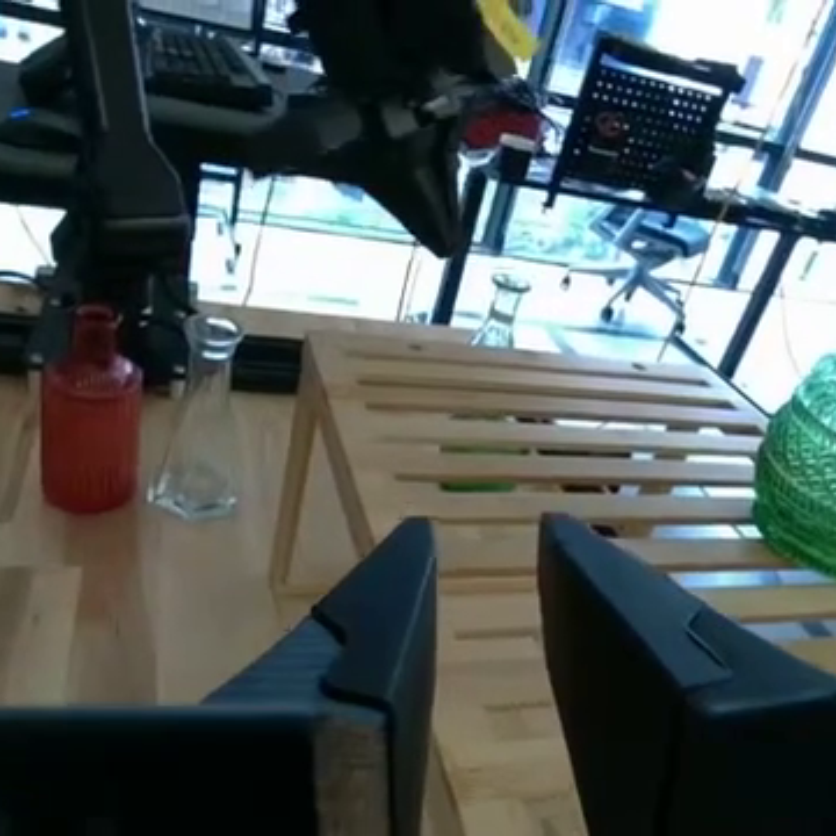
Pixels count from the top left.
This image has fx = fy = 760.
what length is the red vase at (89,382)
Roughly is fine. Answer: approximately 13 centimetres
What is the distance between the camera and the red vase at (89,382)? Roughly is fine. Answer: approximately 45 centimetres
